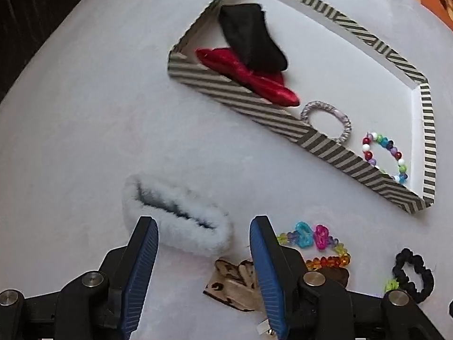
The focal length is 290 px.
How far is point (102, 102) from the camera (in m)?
0.256
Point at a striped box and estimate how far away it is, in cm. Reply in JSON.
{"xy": [187, 70], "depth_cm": 26.3}
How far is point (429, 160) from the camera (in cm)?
28.7
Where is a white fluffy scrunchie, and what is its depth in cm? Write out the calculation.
Position in the image: (193, 225)
Edges: (122, 197), (231, 235)
Apparent span = sqrt((231 - 122)**2 + (235 - 197)**2) = 115 px
True span ~ 7.7 cm
Depth = focal length * true span / apparent span = 290 * 7.7 / 115 = 19.4 cm
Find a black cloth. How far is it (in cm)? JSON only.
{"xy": [242, 23], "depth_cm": 29.1}
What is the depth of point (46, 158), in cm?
22.3
